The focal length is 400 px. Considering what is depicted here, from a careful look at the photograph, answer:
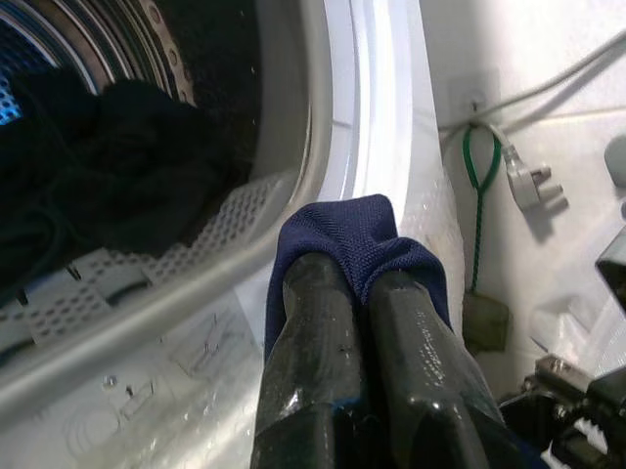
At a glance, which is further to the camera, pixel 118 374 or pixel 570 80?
pixel 570 80

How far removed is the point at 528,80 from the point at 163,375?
41.5 centimetres

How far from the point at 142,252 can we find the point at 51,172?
0.074 m

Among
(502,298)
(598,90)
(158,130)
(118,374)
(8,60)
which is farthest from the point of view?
(8,60)

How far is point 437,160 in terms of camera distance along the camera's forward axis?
312 millimetres

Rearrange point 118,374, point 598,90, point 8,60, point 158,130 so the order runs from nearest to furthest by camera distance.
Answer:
point 118,374, point 158,130, point 598,90, point 8,60

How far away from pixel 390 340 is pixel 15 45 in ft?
2.466

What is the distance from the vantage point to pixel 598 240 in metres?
0.374

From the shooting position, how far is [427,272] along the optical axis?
0.088m

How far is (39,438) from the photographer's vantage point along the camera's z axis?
16.8 cm

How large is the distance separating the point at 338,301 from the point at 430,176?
254 mm

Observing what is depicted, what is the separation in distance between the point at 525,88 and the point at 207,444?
0.418 metres

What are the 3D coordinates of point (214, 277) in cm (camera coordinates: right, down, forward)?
(-5.5, 2.4, 21.5)

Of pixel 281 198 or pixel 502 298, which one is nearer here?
pixel 281 198

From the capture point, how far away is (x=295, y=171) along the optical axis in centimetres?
24.4

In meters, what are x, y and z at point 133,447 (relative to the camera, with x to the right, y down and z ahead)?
(-0.087, 0.102, 0.188)

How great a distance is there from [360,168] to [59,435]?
21.4 centimetres

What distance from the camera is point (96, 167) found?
243mm

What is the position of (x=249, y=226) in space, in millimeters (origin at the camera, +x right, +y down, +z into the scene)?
(-39, -5, 234)

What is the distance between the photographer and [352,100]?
263 mm

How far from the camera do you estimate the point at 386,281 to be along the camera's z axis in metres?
0.079

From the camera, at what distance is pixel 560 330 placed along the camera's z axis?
0.379 metres
